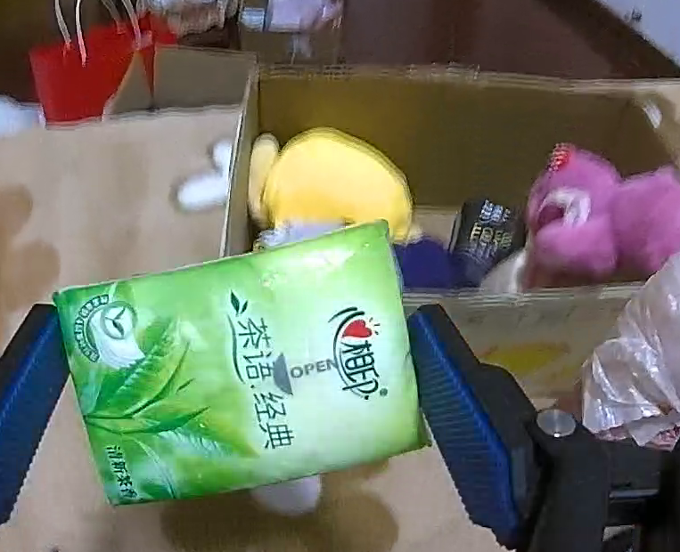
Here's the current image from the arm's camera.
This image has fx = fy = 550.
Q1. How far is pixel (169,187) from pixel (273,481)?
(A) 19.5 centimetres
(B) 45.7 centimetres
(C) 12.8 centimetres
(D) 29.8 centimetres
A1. (D)

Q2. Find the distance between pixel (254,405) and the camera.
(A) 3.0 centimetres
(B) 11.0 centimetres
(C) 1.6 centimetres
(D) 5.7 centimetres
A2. (B)

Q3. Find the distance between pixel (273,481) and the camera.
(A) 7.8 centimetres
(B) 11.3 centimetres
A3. (B)

